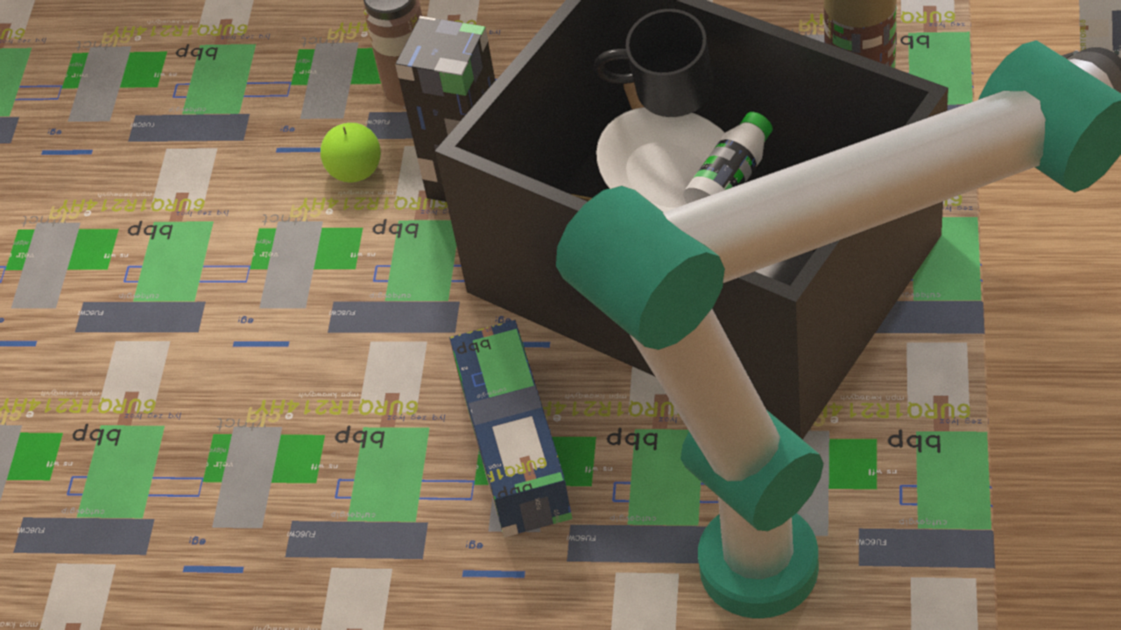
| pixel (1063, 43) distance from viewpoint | 3.4 meters |
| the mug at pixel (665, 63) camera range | 2.2 meters |
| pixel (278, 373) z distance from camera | 2.3 meters |
